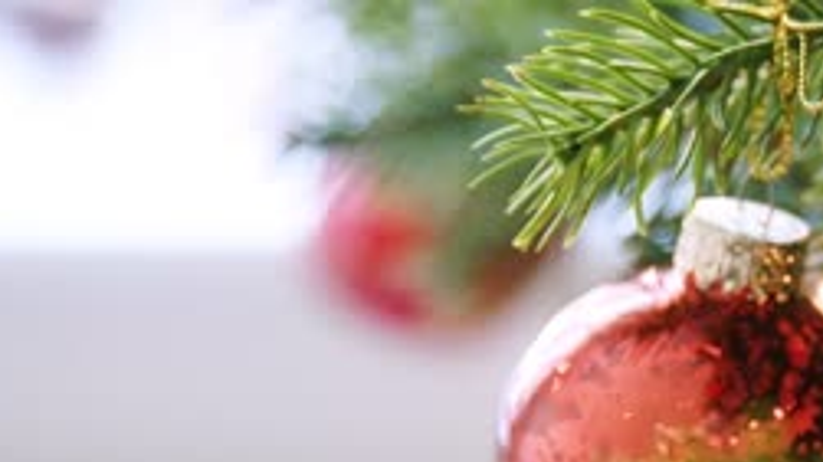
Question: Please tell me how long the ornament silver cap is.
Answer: 2.0 centimeters

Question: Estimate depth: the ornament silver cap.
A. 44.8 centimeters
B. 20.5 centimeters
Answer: A

